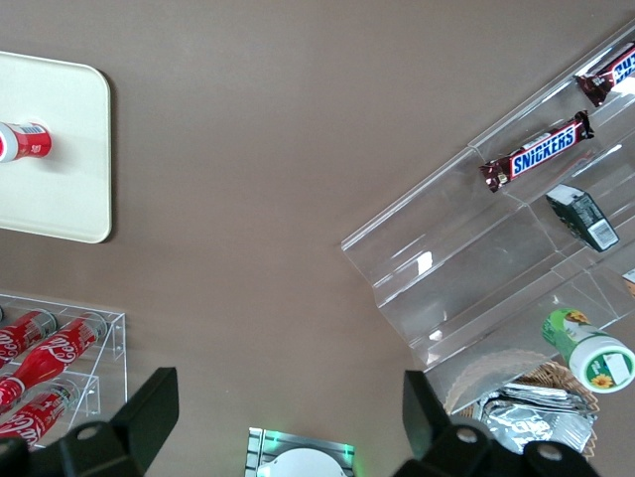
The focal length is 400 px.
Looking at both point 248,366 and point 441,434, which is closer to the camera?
point 441,434

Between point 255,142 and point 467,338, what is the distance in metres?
0.431

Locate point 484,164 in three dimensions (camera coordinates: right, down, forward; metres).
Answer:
(0.215, -0.095, 0.526)

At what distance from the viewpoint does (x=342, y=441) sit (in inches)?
28.49

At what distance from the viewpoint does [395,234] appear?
1.925 feet

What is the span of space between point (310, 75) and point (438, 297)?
0.379 meters

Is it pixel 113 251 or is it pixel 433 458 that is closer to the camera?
pixel 433 458

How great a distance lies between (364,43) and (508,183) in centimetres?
26.4

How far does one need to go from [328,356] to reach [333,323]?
6.5 centimetres

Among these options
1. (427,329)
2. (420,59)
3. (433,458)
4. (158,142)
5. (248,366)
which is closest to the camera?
(433,458)

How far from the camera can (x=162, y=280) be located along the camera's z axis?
64.5cm

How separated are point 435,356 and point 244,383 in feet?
1.096

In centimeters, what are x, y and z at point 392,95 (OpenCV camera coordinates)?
(9.3, -18.9, 53.3)

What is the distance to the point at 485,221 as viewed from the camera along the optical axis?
575mm

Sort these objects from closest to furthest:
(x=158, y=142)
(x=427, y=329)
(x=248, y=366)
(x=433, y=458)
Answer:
(x=433, y=458) < (x=158, y=142) < (x=427, y=329) < (x=248, y=366)

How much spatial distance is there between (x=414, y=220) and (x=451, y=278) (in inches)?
4.46

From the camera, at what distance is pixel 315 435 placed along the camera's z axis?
724mm

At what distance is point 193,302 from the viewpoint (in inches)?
25.70

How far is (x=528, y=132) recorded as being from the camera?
53.3cm

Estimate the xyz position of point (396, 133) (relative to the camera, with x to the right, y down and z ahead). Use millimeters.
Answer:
(101, -142, 547)

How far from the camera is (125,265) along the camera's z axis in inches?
25.24

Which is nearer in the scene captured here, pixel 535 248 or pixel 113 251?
pixel 535 248

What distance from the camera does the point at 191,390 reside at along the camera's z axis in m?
0.710
